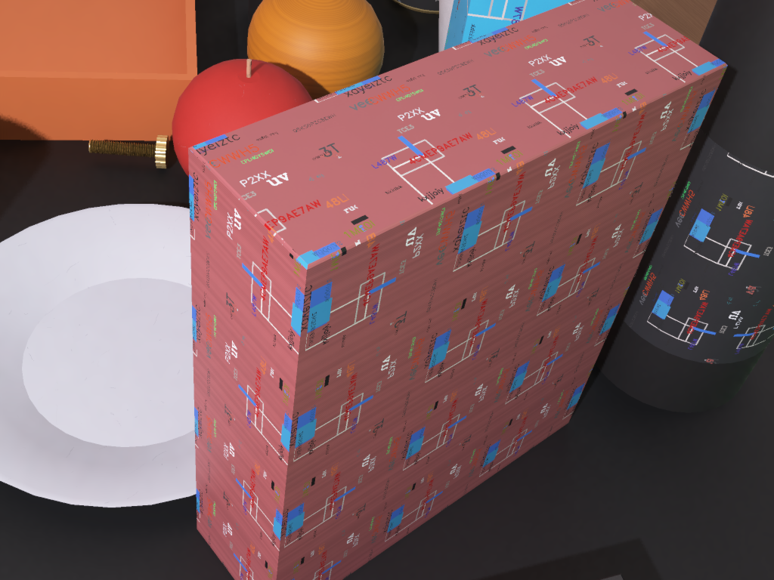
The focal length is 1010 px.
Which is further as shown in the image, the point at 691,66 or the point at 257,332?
the point at 691,66

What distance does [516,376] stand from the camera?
0.403 metres

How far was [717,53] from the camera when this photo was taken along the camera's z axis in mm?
394

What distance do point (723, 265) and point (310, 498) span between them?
211 millimetres

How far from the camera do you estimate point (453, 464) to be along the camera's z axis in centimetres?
42.2

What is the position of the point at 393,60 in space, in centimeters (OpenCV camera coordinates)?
(0.4, -15.7, 68.7)

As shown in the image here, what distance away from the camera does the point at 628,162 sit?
0.340m

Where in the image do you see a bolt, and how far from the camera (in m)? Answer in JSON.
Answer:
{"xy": [135, 149], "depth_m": 0.574}

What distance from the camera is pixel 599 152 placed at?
12.56 inches

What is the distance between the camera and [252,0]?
2.222 feet

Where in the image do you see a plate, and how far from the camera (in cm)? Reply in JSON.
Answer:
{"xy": [99, 357], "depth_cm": 48.2}

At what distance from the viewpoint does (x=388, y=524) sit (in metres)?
0.417

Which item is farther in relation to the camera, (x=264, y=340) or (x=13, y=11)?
(x=13, y=11)

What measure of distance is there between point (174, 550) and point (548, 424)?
17.9cm

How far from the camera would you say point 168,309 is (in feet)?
1.664

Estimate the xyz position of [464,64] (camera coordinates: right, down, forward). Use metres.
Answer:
(0.025, -0.072, 0.321)

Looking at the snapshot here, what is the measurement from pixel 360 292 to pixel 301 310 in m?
0.021

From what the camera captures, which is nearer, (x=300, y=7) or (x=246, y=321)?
(x=246, y=321)

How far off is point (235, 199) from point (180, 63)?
0.412 metres
